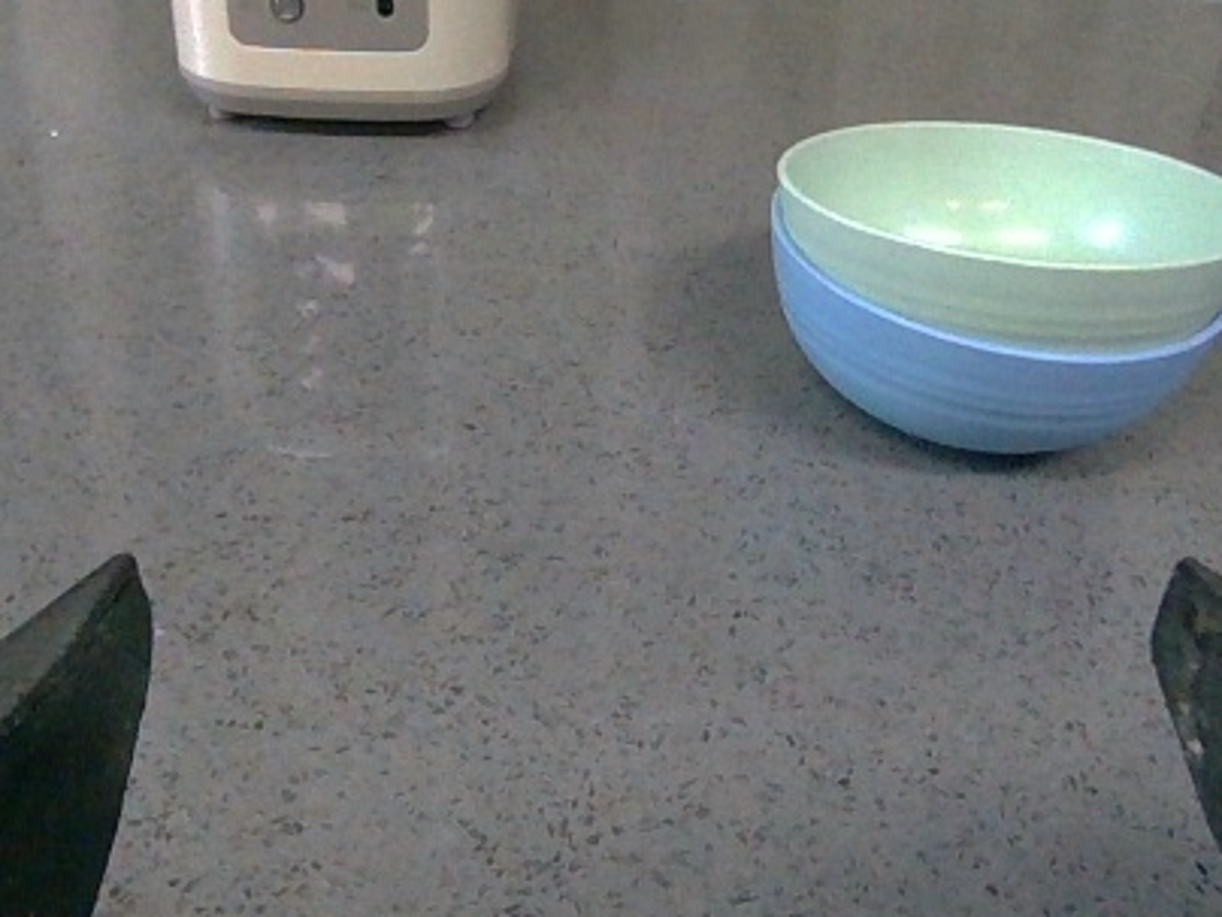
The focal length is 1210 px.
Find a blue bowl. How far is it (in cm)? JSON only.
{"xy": [942, 388], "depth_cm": 32.2}
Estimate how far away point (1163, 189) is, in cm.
37.5
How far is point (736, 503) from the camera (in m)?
0.338
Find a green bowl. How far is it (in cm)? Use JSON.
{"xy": [984, 207], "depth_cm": 41.1}
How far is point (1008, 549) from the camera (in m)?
0.327
